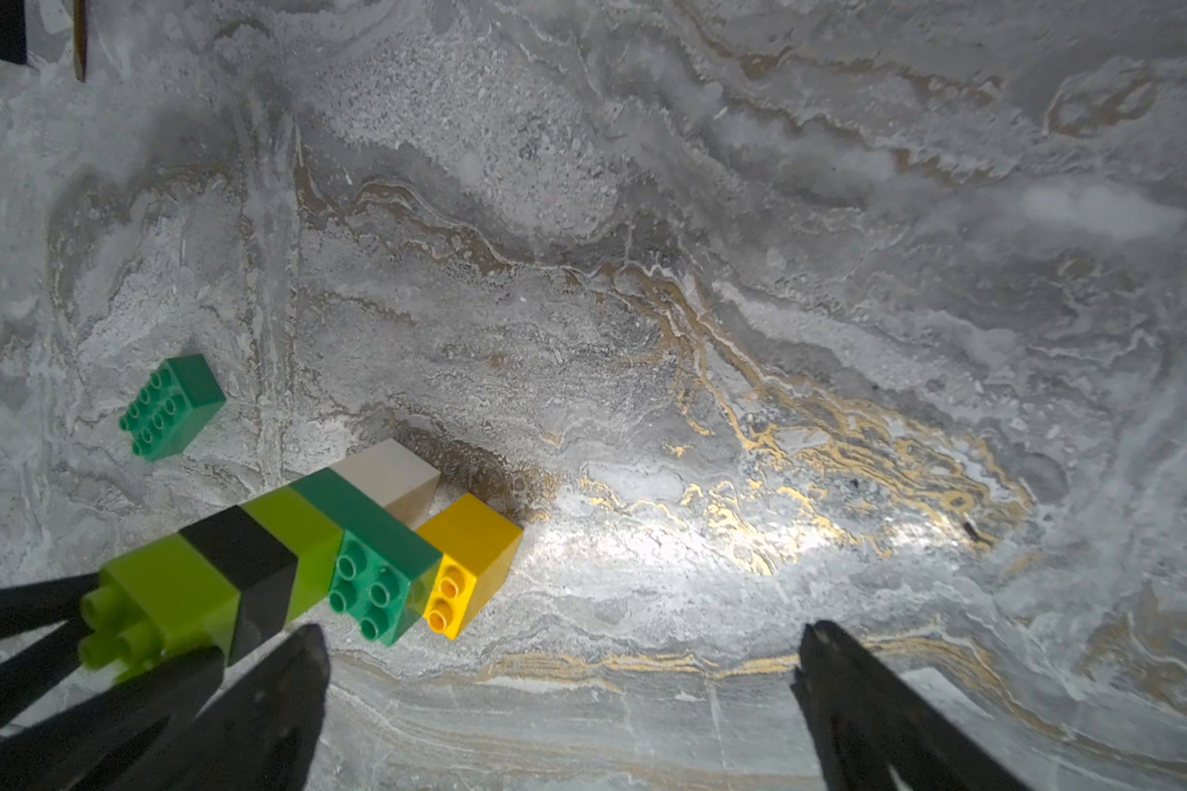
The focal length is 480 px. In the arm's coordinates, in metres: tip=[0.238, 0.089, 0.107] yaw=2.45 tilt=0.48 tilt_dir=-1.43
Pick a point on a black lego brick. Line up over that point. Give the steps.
Black lego brick: pixel (244, 552)
Going straight down, the gripper lands at: (669, 478)
Offset right in the picture ≈ -0.125 m
Offset up in the picture ≈ -0.015 m
Picture right, in the arm's axes = (cos(yaw), sin(yaw)) = (cos(2.45), sin(2.45)) = (-0.770, 0.638)
Picture up, in the arm's axes = (-sin(yaw), cos(yaw)) = (-0.638, -0.770)
Move = offset right × picture right + offset up × picture up = -0.125 × (-0.770, 0.638) + (-0.015) × (-0.638, -0.770) = (0.106, -0.068) m
Target = tip + move = (0.238, 0.089) + (0.106, -0.068) = (0.344, 0.021) m
Length of the move = √(0.106² + (-0.068)²) = 0.126 m
Lined up before the move (within 0.02 m)? 0.126 ≥ 0.02, so no
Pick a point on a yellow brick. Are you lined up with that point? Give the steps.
Yellow brick: pixel (475, 537)
Going straight down, the gripper lands at: (669, 478)
Offset right in the picture ≈ -0.076 m
Offset up in the picture ≈ -0.029 m
Picture right, in the arm's axes = (cos(yaw), sin(yaw)) = (cos(2.45), sin(2.45)) = (-0.770, 0.638)
Picture up, in the arm's axes = (-sin(yaw), cos(yaw)) = (-0.638, -0.770)
Move = offset right × picture right + offset up × picture up = -0.076 × (-0.770, 0.638) + (-0.029) × (-0.638, -0.770) = (0.077, -0.026) m
Target = tip + move = (0.238, 0.089) + (0.077, -0.026) = (0.315, 0.063) m
Length of the move = √(0.077² + (-0.026)²) = 0.081 m
Lined up (within 0.02 m)? 0.081 ≥ 0.02, so no
